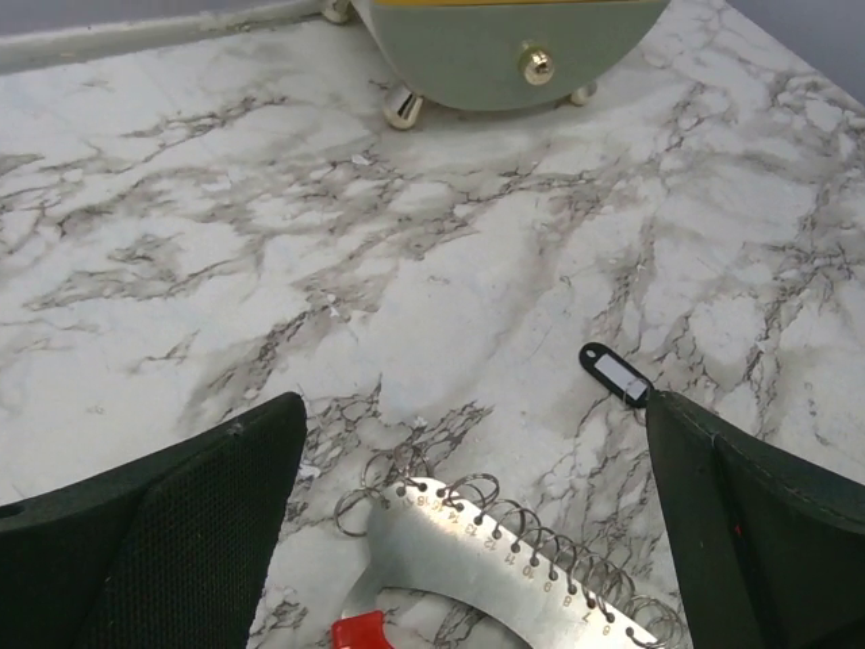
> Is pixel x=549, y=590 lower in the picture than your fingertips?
yes
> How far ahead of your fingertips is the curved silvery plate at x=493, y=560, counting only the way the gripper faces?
7 mm
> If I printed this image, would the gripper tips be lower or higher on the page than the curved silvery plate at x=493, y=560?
higher
